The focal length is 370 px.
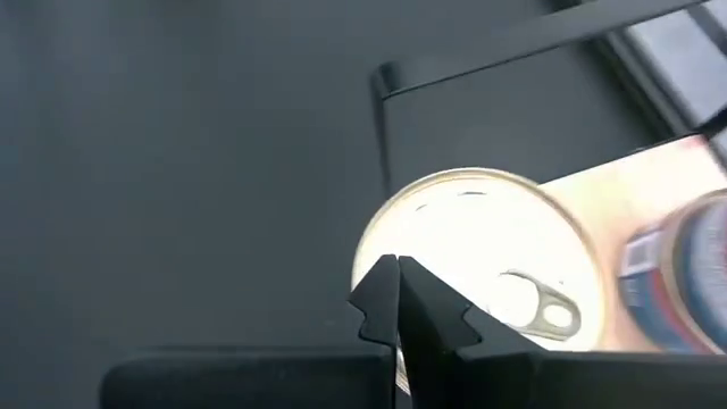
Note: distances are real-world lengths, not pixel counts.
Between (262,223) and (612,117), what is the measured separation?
0.28m

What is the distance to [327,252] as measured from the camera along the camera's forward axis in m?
0.27

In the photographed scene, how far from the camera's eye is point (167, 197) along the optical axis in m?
0.29

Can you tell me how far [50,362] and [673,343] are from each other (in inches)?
14.80

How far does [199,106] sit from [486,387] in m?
0.34

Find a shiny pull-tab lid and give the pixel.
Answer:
(483, 261)

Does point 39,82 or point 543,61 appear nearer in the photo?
point 543,61

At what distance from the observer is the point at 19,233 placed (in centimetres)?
29.1

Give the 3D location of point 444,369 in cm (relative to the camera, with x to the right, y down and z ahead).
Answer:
(1.3, 2.7, 6.2)

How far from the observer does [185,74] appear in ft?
1.09

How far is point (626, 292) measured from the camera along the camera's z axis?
0.19 metres

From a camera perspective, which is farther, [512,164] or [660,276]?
[512,164]

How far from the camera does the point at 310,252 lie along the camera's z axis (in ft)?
0.88

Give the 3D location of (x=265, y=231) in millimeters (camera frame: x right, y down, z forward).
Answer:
(-77, 19, 276)

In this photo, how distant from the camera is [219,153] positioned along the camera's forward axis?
301mm

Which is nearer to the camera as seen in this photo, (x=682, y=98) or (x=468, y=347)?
(x=468, y=347)

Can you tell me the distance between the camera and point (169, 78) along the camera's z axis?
0.33 meters

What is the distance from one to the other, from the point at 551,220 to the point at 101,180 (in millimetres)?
336
